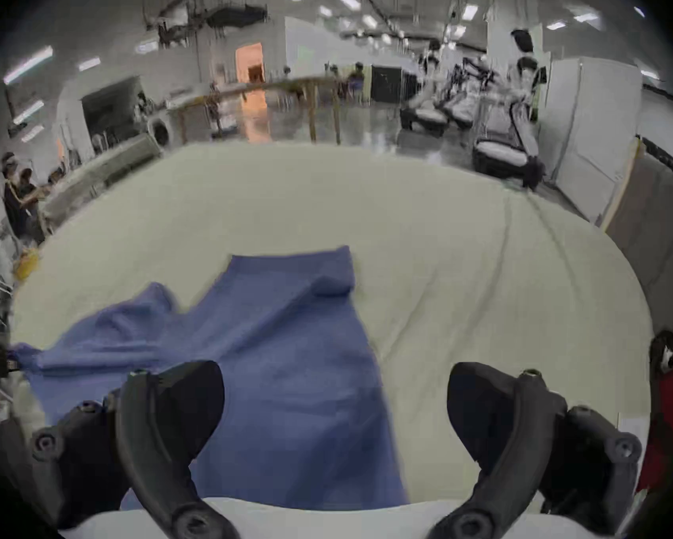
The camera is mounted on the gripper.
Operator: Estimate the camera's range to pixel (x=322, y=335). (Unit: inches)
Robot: It's 8.4 in away.
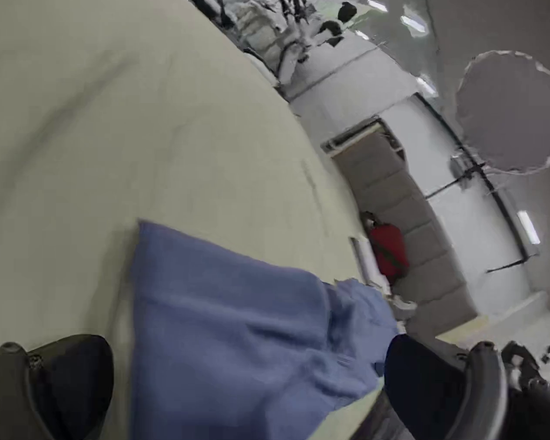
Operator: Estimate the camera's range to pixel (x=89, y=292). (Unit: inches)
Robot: It's 3.0 in away.
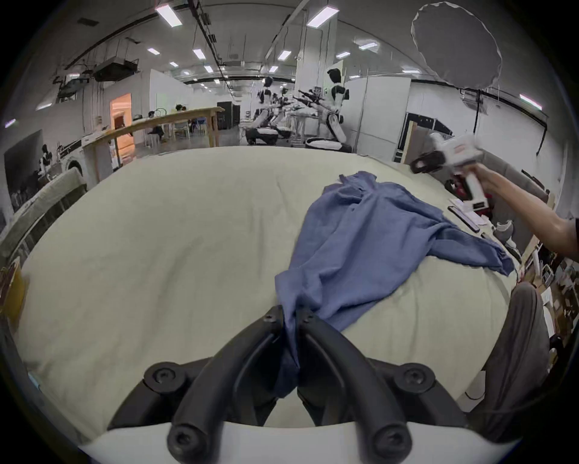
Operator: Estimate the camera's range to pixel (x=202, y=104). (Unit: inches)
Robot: It's 50.1 in away.
